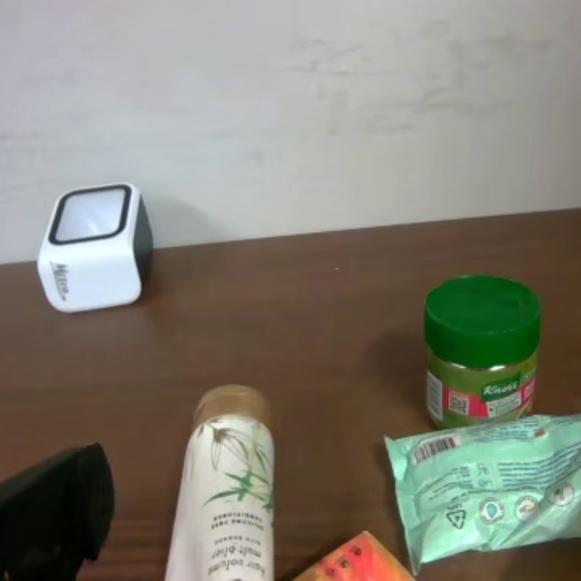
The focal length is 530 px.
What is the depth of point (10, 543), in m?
0.073
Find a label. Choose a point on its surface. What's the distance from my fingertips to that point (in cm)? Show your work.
Where the fingertips would meet: at (354, 481), depth ~ 9.5 cm
Label: at (221, 547), depth ~ 22.1 cm
Forward = object depth - fingertip depth = 22.1 - 9.5 = 12.6 cm
Right of the fingertips ~ -5.6 cm
Down from the fingertips ~ 7.5 cm
Straight-line distance = sqrt(forward**2 + right**2 + down**2) = sqrt(12.6**2 + (-5.6)**2 + 7.5**2) = 15.7 cm
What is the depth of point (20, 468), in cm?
33.8
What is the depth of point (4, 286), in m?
0.578
